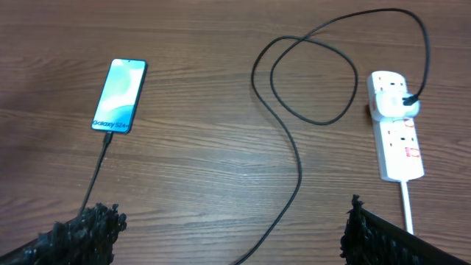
The phone lies to the gripper's left.
In the gripper's forward direction, the gap from the tips to the phone measures 14.8 inches.
